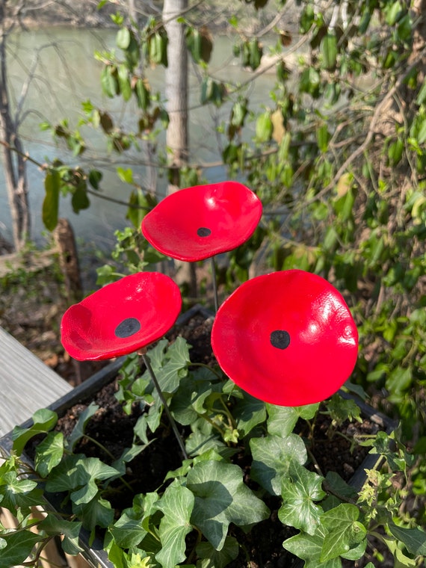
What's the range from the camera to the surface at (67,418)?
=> It's roughly 53.4 cm from the lens.
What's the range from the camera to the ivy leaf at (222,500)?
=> It's roughly 40.7 cm from the lens.
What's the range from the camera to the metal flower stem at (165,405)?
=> It's roughly 42.7 cm from the lens.
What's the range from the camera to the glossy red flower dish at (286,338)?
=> It's roughly 39.4 cm from the lens.
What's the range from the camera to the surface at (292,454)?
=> It's roughly 43.5 cm from the lens.
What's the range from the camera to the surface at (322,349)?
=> It's roughly 38.0 cm from the lens.
